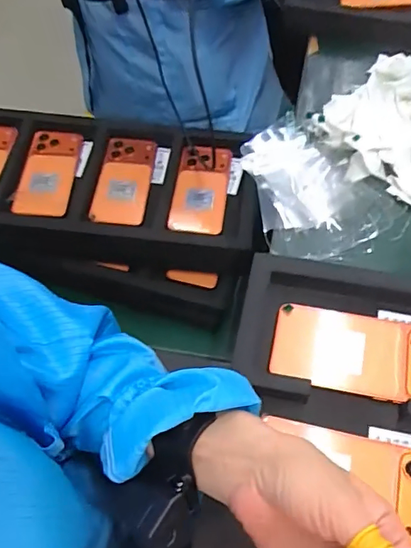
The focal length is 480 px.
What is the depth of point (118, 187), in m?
0.694
